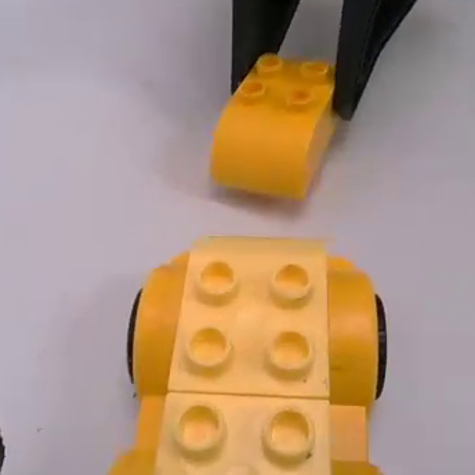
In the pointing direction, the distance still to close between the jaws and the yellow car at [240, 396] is 0.8 centimeters.
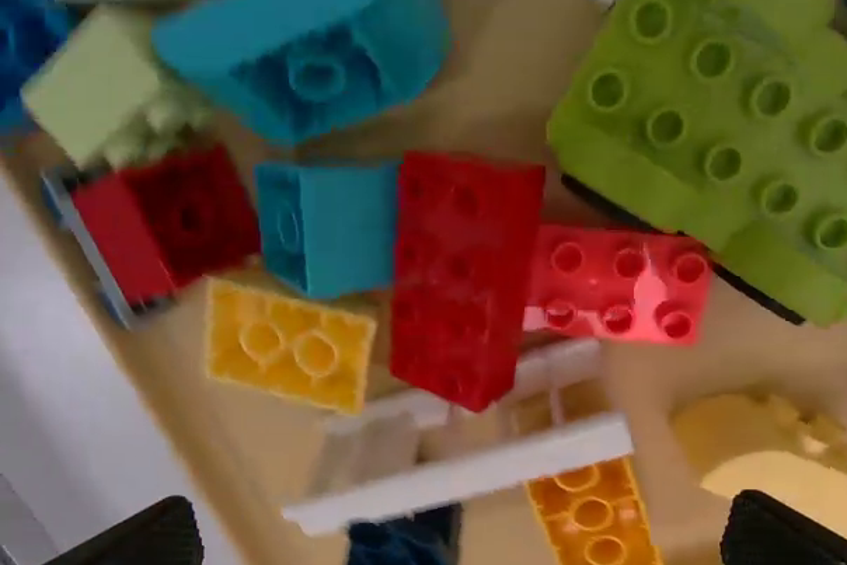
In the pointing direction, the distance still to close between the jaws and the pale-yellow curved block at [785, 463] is 4.8 centimeters.
